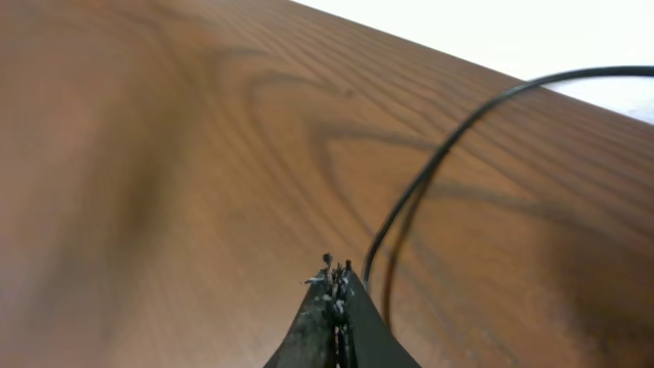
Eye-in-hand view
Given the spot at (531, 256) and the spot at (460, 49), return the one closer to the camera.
the spot at (531, 256)
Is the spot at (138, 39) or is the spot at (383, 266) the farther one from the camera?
the spot at (138, 39)
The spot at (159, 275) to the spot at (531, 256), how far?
0.277 meters
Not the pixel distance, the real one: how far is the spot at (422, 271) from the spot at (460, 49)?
0.147 meters
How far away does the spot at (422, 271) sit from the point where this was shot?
0.191 meters
